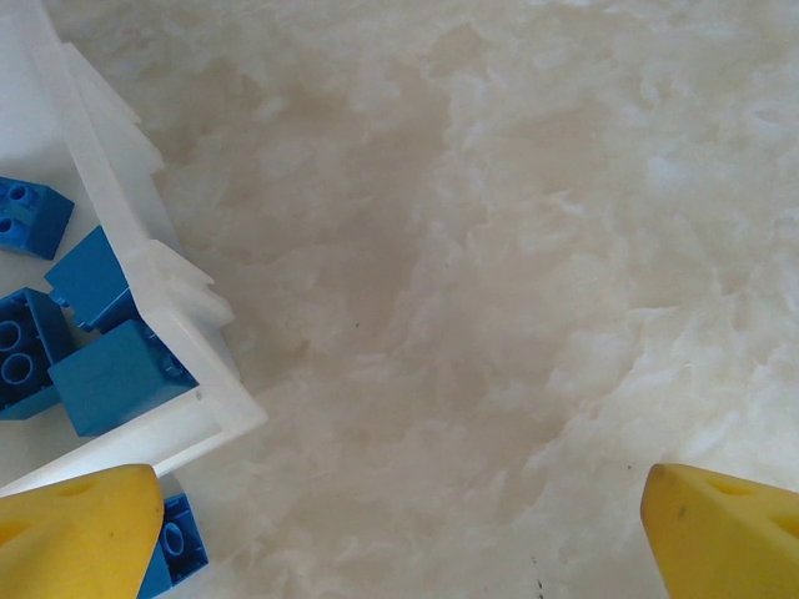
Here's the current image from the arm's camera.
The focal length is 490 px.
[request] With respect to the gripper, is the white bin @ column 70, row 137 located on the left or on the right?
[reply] Left.
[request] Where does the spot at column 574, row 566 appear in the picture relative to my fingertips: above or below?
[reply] Below.
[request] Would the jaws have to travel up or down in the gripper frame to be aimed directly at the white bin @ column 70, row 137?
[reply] Up.
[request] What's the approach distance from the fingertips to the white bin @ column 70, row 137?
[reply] 11.0 cm.
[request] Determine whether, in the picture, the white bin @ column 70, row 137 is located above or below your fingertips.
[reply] Above.
